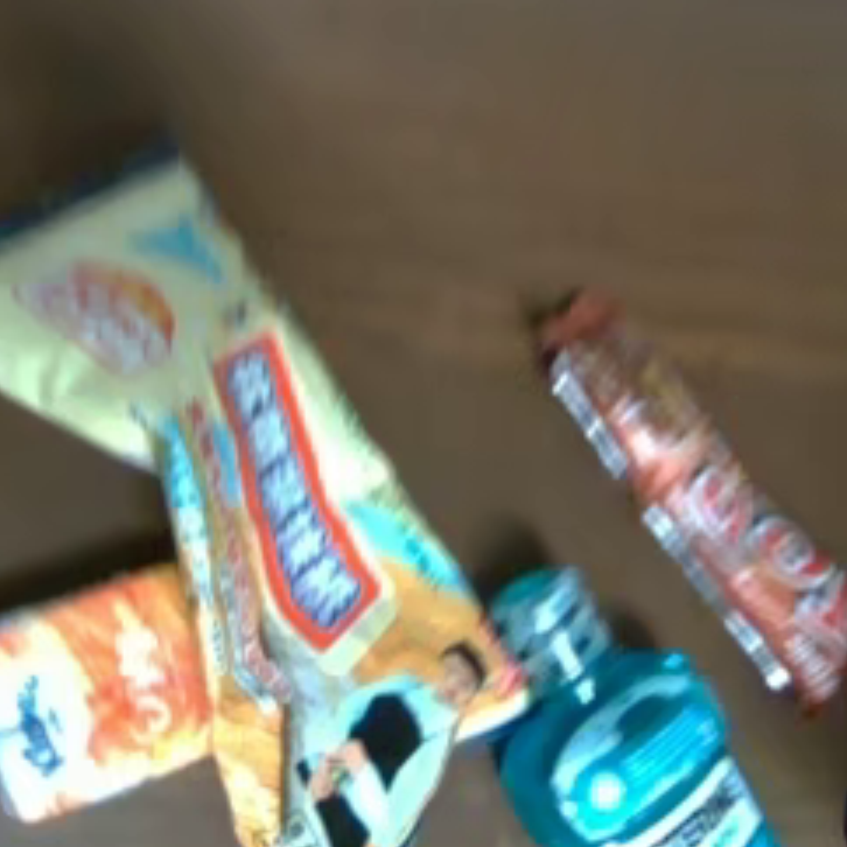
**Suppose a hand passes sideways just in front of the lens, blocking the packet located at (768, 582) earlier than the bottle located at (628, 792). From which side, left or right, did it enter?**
right

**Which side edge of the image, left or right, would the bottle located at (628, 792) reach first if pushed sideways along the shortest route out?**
right

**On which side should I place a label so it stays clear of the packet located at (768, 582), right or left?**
left

